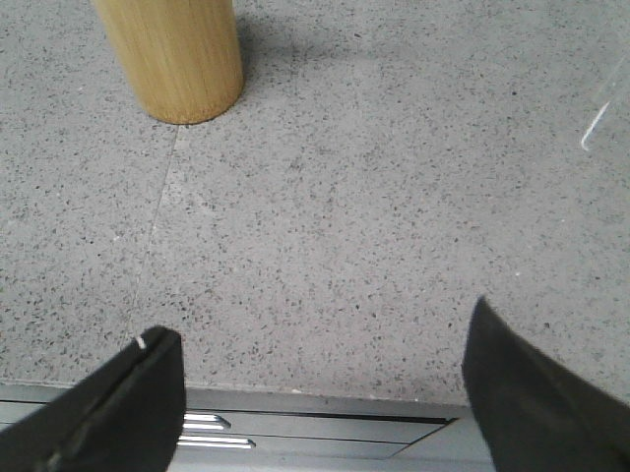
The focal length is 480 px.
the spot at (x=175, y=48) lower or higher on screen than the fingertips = higher
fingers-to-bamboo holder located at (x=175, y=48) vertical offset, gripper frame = 7 cm up
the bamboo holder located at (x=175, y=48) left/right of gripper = left
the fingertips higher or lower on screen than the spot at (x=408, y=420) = higher
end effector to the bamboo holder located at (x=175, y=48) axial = 20 cm
